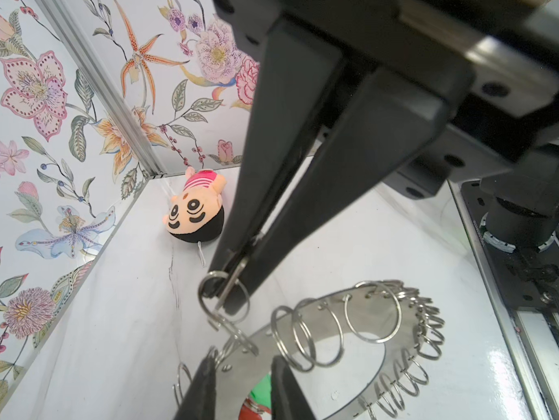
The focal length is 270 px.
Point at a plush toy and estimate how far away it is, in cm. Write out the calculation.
Position in the image: (194, 219)
Edges: (185, 241), (215, 172)
Size in the image = √((215 - 185)² + (241 - 172)²) = 75 px
Real size ≈ 15.1 cm
Distance from the camera = focal length · real size / size in the image = 270 · 15.1 / 75 = 54.4 cm
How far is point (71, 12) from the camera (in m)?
0.615
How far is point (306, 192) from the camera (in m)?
0.073
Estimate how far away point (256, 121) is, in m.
0.074
